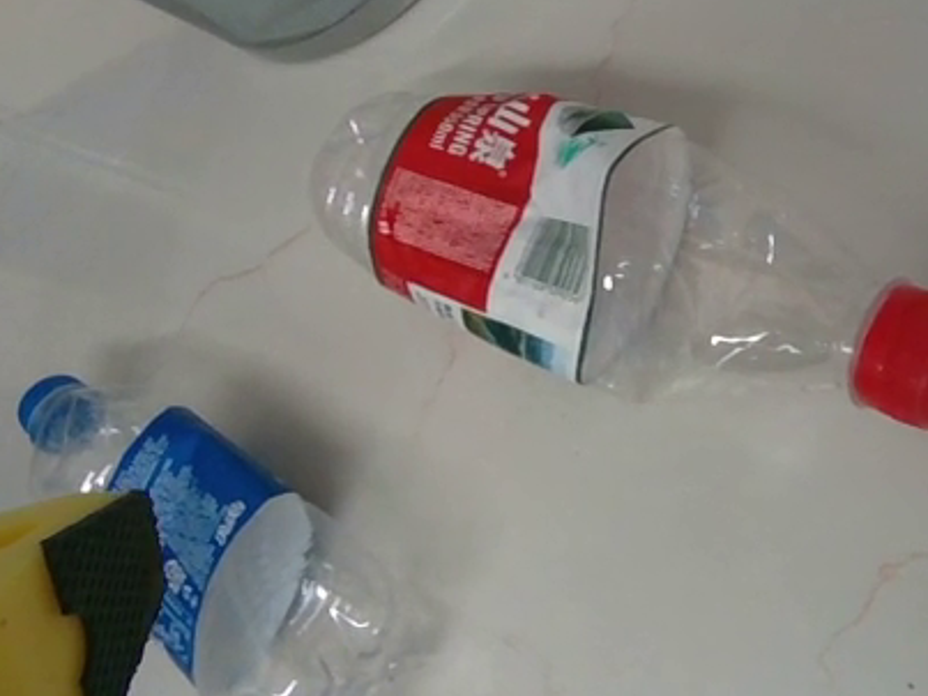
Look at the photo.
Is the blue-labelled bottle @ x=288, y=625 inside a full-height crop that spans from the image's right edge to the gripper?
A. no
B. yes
A.
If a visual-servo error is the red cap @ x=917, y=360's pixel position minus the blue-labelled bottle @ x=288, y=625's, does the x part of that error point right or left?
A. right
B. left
A.
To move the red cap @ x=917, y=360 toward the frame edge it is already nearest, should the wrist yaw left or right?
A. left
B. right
A.
